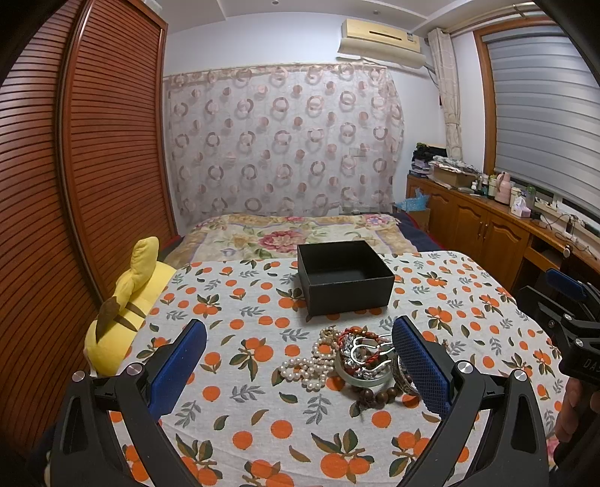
If I'm looking through this camera, how far away is the yellow plush toy at (124,314)? Use a full sentence. Answer: The scene depth at the yellow plush toy at (124,314) is 0.43m.
Which is closer to where the photo was taken from, the surface at (405,161) or the floral bedspread at (293,233)? Use a full sentence. Answer: Between the surface at (405,161) and the floral bedspread at (293,233), the one more in the foreground is the floral bedspread at (293,233).
What's the distance to the surface at (271,170) from the camera position? Use a full sentence. Answer: Relative to the camera, the surface at (271,170) sits at a depth of 2.06m.
